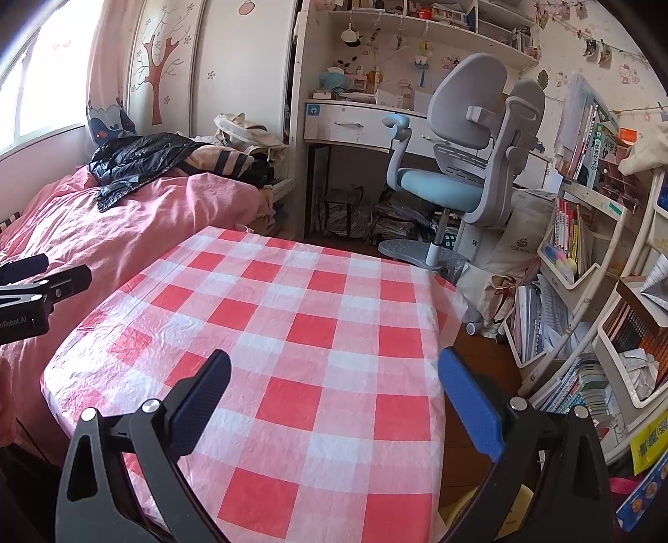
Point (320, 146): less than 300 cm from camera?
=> yes
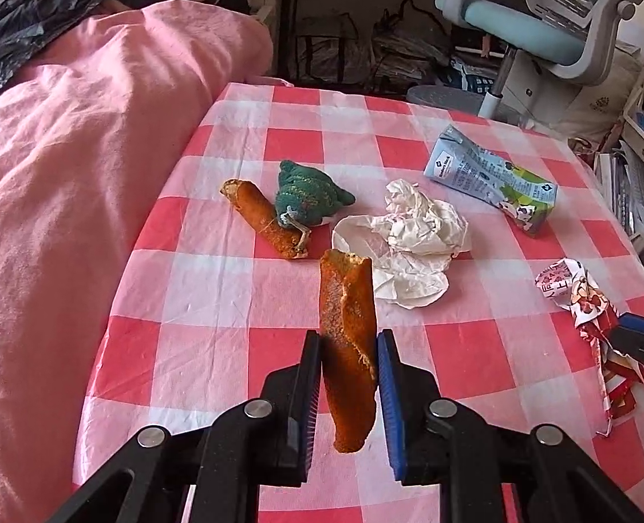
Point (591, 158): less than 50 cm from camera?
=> no
